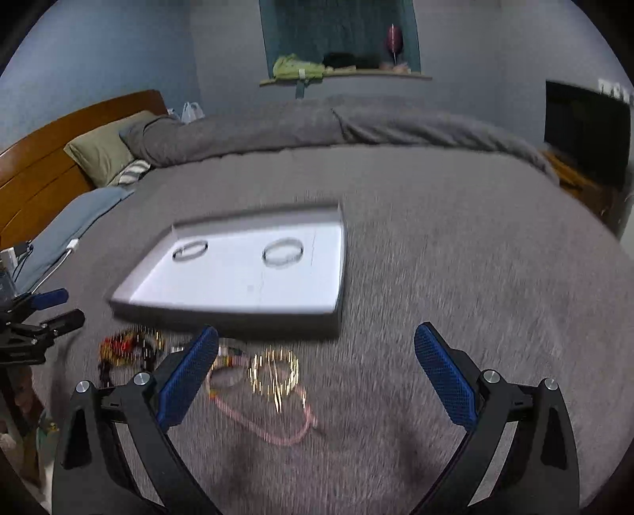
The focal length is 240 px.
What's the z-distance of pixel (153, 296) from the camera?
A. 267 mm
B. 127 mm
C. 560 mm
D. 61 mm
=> A.
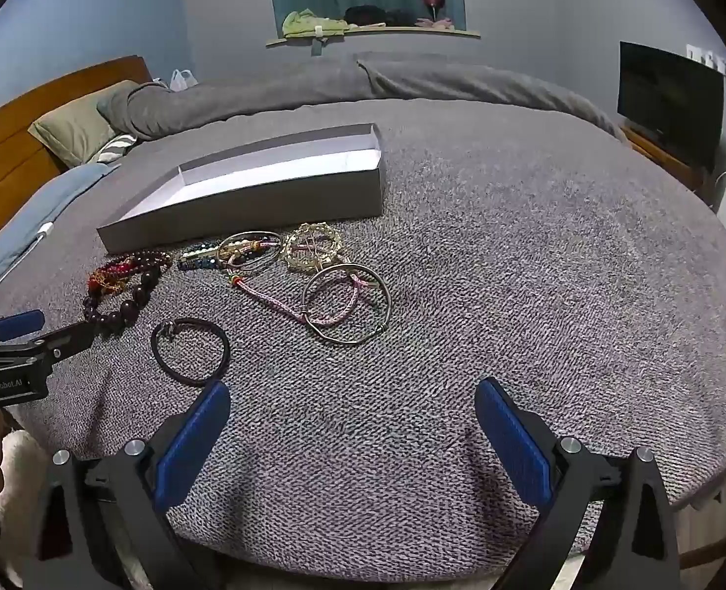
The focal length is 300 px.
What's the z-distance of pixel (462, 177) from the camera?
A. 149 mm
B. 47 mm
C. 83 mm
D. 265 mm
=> D.
